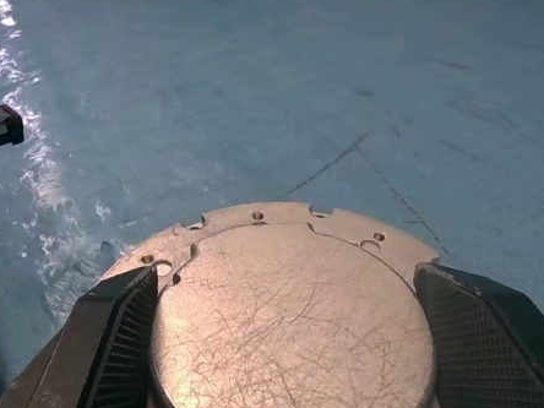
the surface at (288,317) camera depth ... 0.097 m
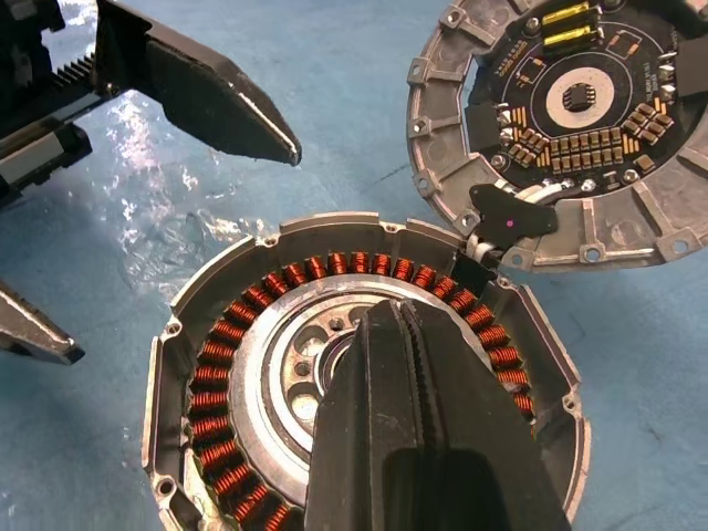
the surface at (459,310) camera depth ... 0.116 m
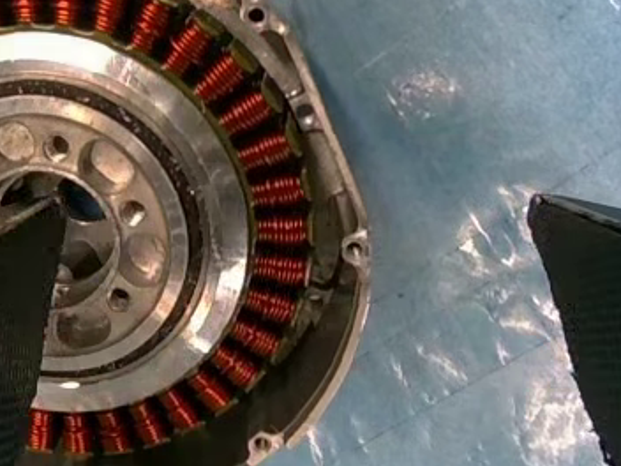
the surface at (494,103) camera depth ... 0.120 m
